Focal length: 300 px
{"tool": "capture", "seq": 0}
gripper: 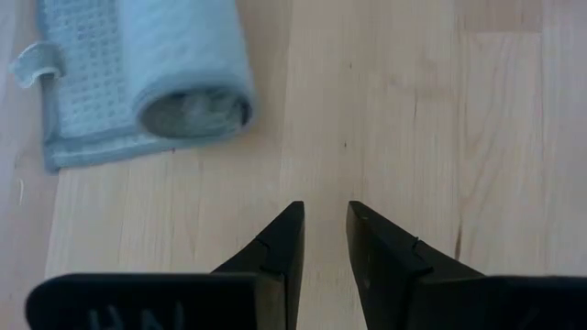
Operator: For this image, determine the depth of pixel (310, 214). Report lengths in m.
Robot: 0.165 m.
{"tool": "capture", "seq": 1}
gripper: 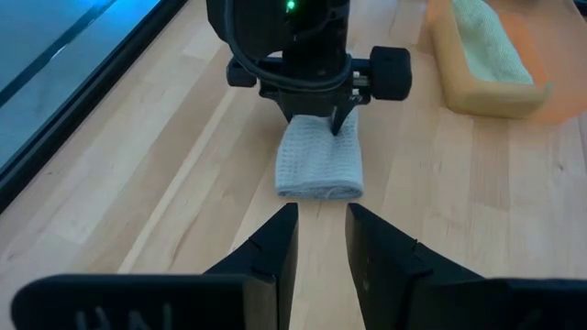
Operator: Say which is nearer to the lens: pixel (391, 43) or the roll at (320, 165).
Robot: The roll at (320, 165).
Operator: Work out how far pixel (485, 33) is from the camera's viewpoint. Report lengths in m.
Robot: 0.401 m.
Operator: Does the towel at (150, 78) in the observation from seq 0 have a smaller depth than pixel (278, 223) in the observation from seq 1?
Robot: No.
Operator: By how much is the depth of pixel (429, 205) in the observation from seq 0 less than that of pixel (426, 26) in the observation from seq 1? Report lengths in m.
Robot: 0.333 m.
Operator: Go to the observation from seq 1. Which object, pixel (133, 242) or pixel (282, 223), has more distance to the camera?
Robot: Pixel (133, 242).
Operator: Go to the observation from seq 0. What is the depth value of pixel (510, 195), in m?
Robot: 0.157 m.
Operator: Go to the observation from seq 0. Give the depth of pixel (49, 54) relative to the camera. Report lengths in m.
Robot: 0.192 m.
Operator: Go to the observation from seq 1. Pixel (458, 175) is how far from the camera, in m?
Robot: 0.358 m.
